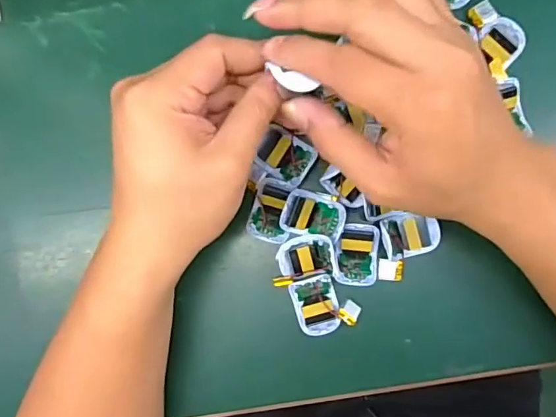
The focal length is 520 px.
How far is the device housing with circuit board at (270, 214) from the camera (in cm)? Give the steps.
Edges: (270, 178), (270, 242)
True size ~ 4.4 cm
Apparent size = 242 - 178 = 64 px
Distance = focal length * true size / apparent size = 520 * 4.4 / 64 = 35.8 cm
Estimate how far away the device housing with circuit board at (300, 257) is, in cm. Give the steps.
Edges: (276, 260), (334, 260)
True size ~ 4.0 cm
Apparent size = 334 - 276 = 58 px
Distance = focal length * true size / apparent size = 520 * 4.0 / 58 = 35.9 cm
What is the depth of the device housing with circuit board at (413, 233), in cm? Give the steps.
Edges: (381, 235), (441, 235)
True size ~ 4.1 cm
Apparent size = 441 - 381 = 60 px
Distance = focal length * true size / apparent size = 520 * 4.1 / 60 = 35.5 cm
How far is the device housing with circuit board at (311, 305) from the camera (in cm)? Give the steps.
Edges: (308, 278), (325, 335)
True size ~ 4.1 cm
Apparent size = sqrt((325 - 308)**2 + (335 - 278)**2) = 59 px
Distance = focal length * true size / apparent size = 520 * 4.1 / 59 = 36.1 cm
